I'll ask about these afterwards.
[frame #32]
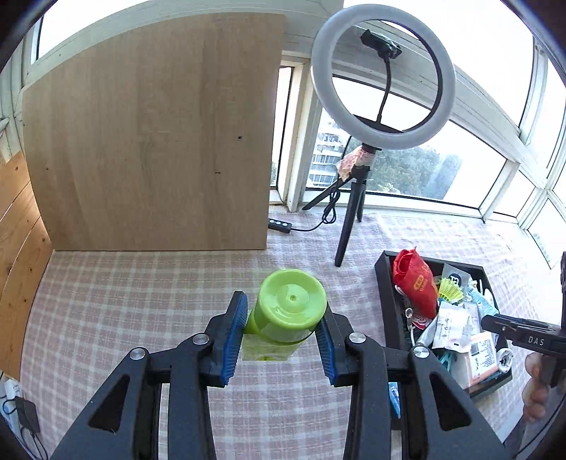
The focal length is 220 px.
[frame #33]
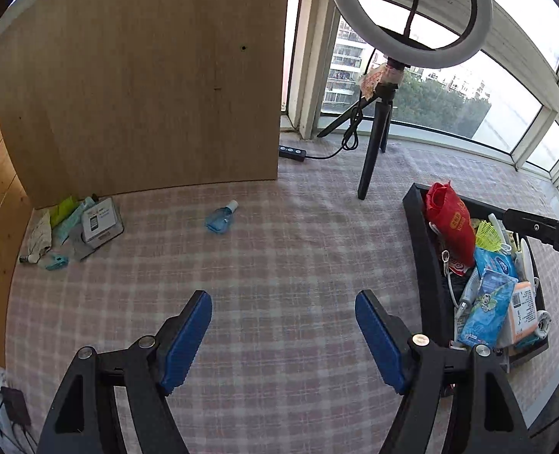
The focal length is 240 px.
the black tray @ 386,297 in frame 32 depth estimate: 31 cm
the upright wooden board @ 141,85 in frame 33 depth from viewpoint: 22 cm
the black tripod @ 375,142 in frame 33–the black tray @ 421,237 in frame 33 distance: 15 cm
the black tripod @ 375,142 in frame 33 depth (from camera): 30 cm
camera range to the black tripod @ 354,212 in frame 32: 32 cm
